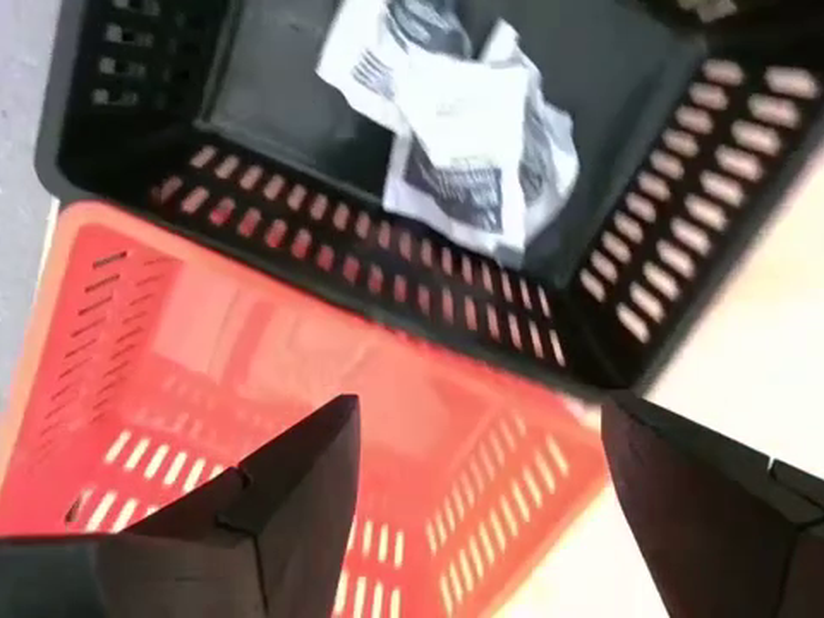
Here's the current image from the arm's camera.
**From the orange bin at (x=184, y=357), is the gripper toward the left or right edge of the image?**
Right.

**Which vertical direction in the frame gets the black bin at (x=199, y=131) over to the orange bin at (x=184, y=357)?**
Down.

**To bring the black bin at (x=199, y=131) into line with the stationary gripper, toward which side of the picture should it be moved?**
Right.

